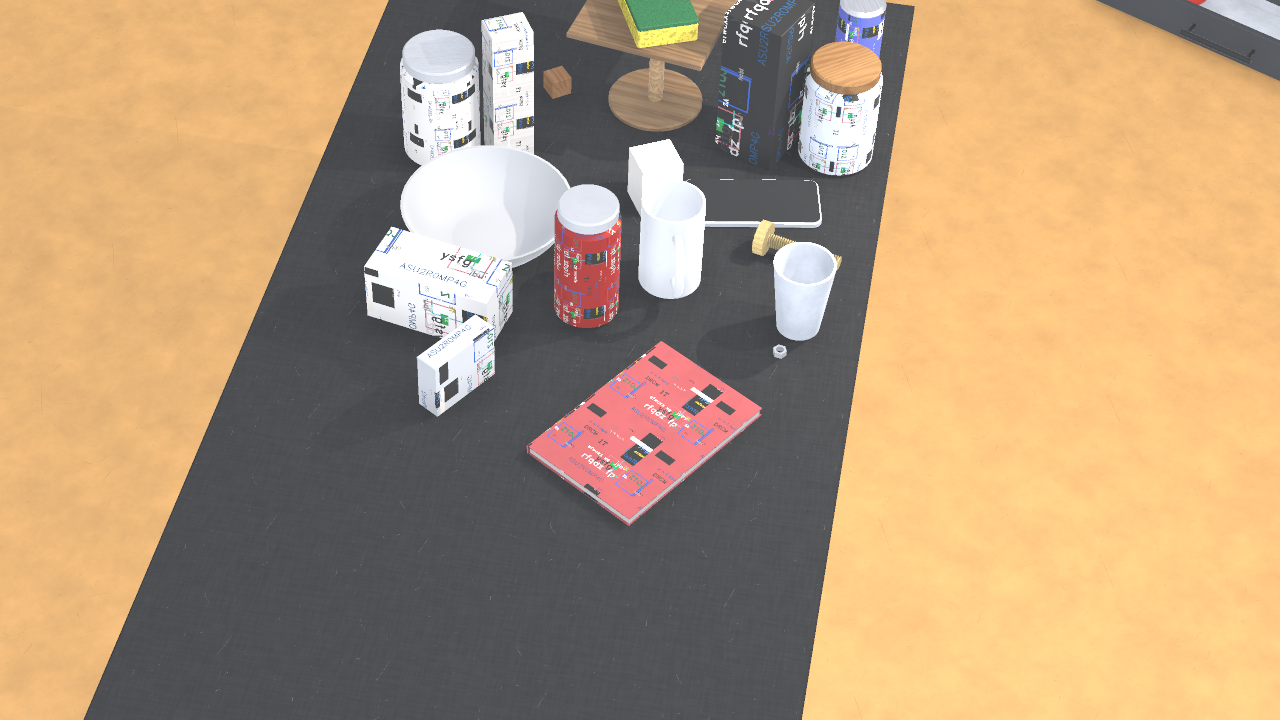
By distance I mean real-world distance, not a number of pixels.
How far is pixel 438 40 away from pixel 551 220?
236 mm

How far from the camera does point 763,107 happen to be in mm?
2508

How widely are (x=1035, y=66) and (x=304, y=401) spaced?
1998mm

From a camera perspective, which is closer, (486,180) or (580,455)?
(580,455)

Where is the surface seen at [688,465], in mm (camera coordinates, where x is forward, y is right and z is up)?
(2243, 48, -105)

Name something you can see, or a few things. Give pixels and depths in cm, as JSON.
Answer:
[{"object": "jar", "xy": [587, 256], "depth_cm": 230.1}, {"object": "mug", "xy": [671, 238], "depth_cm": 235.5}]

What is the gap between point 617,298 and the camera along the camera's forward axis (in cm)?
237.9

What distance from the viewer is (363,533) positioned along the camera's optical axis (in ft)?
7.164

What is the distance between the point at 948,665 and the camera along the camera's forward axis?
303.3 cm

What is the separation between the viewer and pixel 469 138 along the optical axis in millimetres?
2528

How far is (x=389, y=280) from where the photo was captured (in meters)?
2.334

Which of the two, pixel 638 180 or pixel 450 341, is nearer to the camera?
pixel 450 341

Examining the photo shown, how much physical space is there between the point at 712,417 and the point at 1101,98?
180.6cm

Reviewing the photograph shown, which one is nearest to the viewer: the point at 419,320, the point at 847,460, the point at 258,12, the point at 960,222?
the point at 419,320

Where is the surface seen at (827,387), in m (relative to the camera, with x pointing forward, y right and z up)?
(2.337, 0.194, -0.028)

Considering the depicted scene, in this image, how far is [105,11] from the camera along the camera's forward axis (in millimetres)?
3942

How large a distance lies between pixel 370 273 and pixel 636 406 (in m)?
0.311

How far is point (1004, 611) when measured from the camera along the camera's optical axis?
3.099 meters
